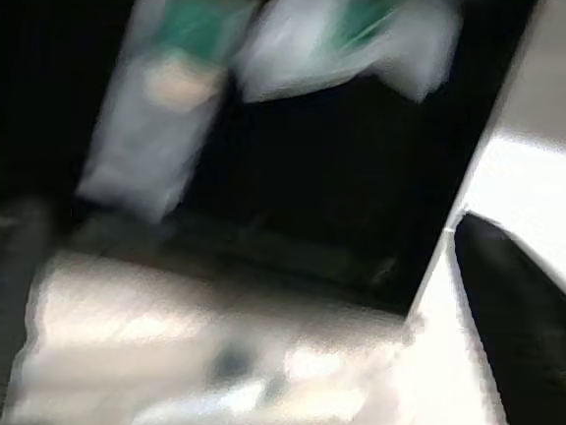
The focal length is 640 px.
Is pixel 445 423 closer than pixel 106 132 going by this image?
No

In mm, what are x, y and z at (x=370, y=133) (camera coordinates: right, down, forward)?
(36, -33, 278)

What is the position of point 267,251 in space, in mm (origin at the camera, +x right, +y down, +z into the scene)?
(-8, 18, 288)

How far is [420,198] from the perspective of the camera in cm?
28.0

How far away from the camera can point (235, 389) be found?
313mm

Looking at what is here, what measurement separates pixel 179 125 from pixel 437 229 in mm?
115

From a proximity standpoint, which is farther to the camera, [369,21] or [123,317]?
[123,317]

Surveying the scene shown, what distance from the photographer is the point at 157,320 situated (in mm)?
301

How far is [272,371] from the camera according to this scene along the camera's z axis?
0.31 metres

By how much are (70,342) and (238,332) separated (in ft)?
0.28

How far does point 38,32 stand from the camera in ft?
0.84

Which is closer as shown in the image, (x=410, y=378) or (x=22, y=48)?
(x=22, y=48)

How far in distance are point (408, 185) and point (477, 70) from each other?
0.177 feet

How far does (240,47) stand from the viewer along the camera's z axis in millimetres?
255

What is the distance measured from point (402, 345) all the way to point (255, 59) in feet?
0.52

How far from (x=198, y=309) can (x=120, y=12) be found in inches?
5.40

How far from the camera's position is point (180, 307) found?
11.82 inches

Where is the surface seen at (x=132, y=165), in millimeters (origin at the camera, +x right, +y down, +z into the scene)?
(-66, -20, 272)

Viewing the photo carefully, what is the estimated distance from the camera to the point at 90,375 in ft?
1.01

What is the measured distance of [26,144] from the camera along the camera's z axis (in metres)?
0.27

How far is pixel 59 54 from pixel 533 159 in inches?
11.56
